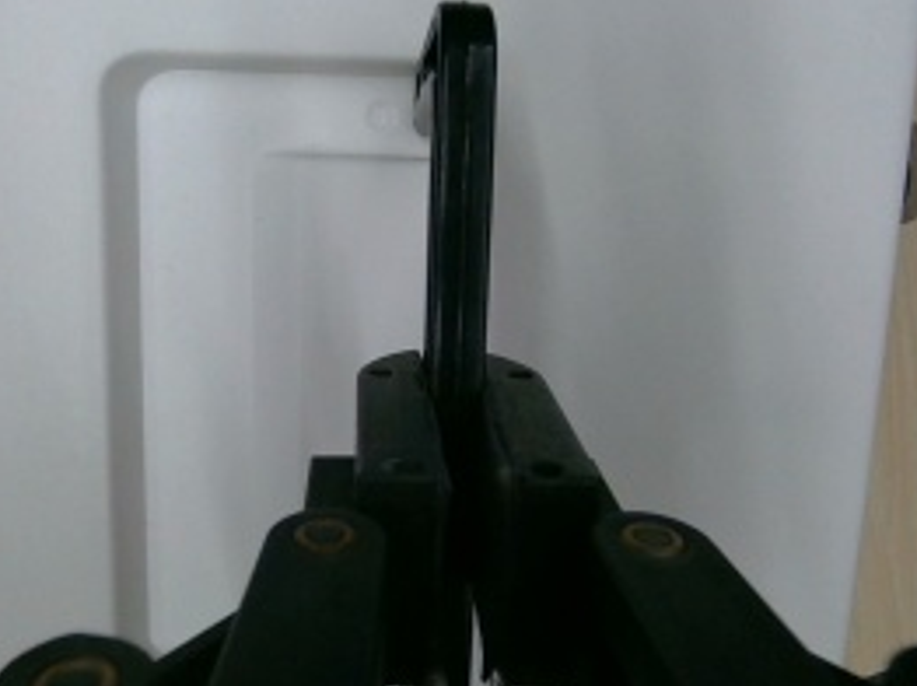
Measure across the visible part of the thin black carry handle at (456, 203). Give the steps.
Real size ≈ 4.8 cm
Edges: (456, 5), (456, 418)
Apparent size = 418 - 5 = 413 px
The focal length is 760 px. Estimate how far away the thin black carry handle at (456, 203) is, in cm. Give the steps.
Distance from the camera = focal length × real size / apparent size = 760 × 4.8 / 413 = 8.8 cm
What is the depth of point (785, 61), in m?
0.16
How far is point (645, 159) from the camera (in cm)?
16.1
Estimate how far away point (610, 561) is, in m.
0.07
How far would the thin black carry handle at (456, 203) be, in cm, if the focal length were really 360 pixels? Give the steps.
Distance from the camera = focal length × real size / apparent size = 360 × 4.8 / 413 = 4.2 cm
